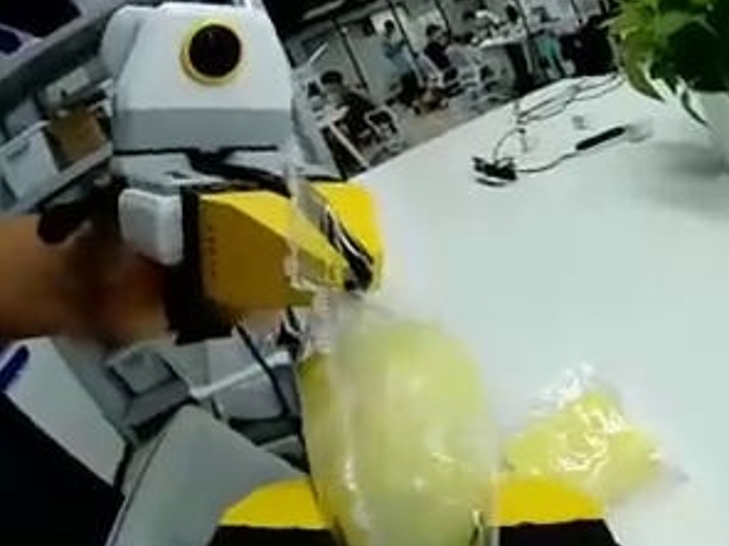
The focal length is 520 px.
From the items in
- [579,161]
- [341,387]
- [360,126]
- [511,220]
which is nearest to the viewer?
[341,387]

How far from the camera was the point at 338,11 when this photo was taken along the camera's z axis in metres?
5.472

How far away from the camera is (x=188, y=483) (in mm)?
313

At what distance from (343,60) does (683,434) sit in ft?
19.373

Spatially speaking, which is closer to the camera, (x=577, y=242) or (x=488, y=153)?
(x=577, y=242)

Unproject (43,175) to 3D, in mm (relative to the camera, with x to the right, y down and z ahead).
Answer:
(-1405, -398, 1917)

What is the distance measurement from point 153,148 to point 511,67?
5.521 meters

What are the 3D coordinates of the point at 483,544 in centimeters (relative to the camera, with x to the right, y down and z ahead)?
(2.0, 4.9, 8.2)

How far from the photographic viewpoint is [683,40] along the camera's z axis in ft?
1.648

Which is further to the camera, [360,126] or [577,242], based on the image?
[360,126]

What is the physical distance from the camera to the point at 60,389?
2.088 metres

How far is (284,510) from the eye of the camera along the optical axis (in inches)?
3.64

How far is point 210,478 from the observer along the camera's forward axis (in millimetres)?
326

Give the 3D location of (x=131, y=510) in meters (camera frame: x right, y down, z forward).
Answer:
(-0.147, 0.148, 0.276)

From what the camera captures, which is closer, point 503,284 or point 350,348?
point 350,348

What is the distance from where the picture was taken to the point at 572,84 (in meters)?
1.595

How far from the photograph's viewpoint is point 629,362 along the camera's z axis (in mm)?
407

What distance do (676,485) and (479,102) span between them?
17.450ft

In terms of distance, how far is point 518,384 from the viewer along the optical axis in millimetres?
455

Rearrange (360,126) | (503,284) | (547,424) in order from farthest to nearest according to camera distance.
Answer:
(360,126) > (503,284) > (547,424)

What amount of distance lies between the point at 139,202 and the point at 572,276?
533mm

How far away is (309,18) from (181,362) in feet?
17.424

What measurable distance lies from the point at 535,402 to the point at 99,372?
261.2 centimetres
